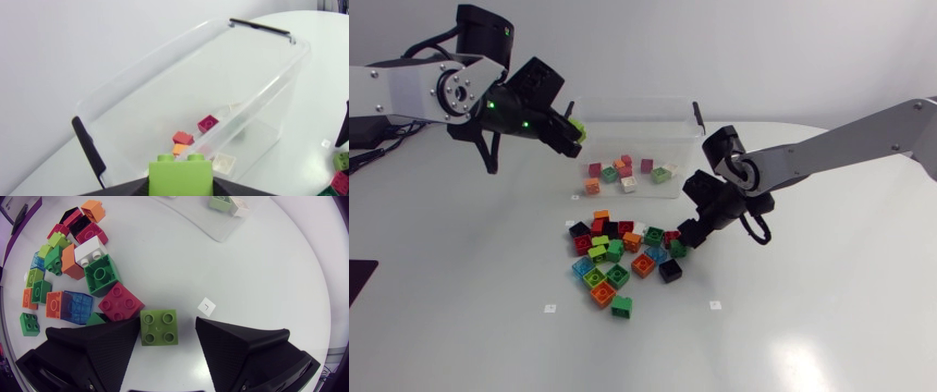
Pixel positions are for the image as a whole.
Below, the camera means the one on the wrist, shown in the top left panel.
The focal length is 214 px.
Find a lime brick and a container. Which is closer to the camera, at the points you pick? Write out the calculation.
Lime brick: pixel (181, 176), depth ≈ 10.1 cm
Container: pixel (134, 78), depth ≈ 29.6 cm
Depths: 10.1 < 29.6
Closer to the camera: lime brick
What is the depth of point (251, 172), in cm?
32.2
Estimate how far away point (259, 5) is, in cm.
74.0
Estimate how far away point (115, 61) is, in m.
0.51
